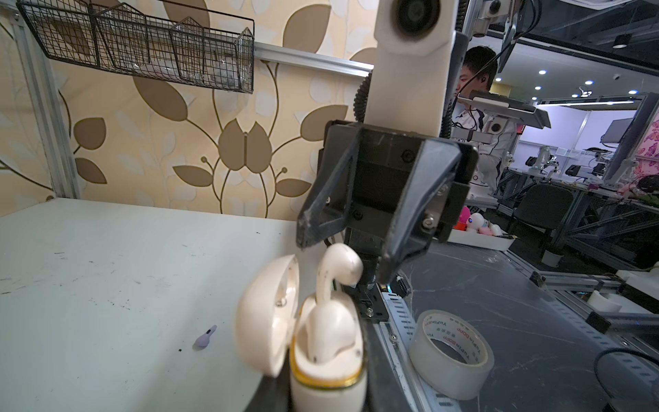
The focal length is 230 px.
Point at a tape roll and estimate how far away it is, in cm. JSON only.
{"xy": [454, 378], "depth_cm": 27.9}
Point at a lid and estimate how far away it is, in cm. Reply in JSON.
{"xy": [268, 299], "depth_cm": 6.5}
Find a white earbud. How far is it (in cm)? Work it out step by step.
Location: (330, 322)
Endpoints: (306, 333), (355, 329)
Size in pixels = √((355 - 306)² + (333 - 329)²) = 49 px
Real size ≈ 1.4 cm
Distance = focal length · real size / size in pixels = 230 · 1.4 / 49 = 6.6 cm
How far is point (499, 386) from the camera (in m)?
0.313
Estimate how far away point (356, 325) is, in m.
0.069
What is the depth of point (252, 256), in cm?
49.3
